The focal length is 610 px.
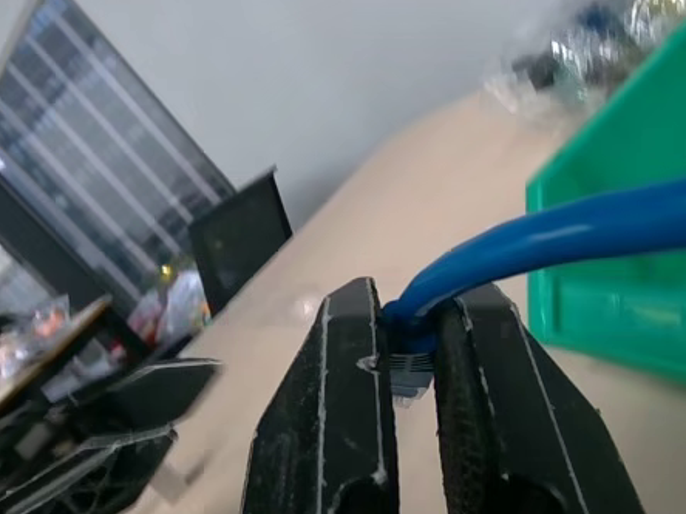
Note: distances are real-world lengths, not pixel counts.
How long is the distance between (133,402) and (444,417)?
21.0 cm

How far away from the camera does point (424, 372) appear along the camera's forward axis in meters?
0.09

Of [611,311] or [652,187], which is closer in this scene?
[652,187]

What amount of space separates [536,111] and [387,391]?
1.325 ft

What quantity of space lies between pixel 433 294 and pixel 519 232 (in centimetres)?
1.6

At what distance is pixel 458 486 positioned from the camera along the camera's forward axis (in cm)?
6.9

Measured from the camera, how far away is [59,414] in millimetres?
250

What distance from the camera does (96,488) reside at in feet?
0.78

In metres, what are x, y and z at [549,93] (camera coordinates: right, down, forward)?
(0.141, -0.112, 0.411)

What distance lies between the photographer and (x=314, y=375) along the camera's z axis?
71 millimetres

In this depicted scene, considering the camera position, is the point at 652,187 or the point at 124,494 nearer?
the point at 652,187

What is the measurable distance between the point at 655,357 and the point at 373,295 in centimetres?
15.1

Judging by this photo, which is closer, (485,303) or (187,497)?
(485,303)

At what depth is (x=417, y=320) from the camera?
0.272 ft

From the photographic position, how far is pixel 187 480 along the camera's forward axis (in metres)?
0.42

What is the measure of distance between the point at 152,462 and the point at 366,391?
8.51 inches

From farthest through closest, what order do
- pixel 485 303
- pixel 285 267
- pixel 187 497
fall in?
pixel 285 267
pixel 187 497
pixel 485 303

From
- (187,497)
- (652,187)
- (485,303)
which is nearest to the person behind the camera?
(652,187)

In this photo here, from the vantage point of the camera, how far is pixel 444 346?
0.255ft

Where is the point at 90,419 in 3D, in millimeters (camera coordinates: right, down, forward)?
(-104, 67, 253)

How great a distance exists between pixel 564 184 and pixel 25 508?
23.6cm

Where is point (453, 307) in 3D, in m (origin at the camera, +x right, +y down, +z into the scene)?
(0.015, 0.007, 0.081)

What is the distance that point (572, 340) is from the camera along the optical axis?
0.22 m
